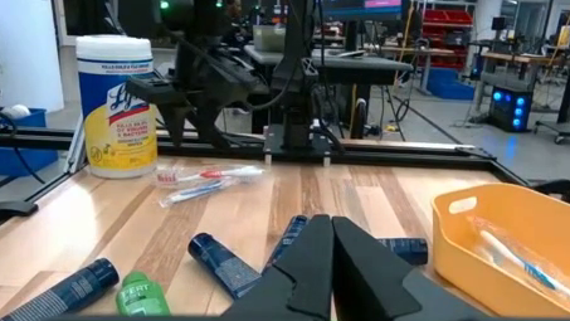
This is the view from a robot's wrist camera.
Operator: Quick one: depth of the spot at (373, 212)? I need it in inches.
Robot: ~22.8 in
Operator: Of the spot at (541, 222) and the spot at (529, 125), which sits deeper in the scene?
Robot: the spot at (529, 125)
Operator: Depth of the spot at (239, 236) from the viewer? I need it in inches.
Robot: ~19.6 in
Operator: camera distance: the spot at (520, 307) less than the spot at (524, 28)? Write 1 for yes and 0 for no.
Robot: 1
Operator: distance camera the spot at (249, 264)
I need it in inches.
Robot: ~17.3 in
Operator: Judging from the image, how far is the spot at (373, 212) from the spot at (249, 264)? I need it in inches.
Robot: ~8.6 in
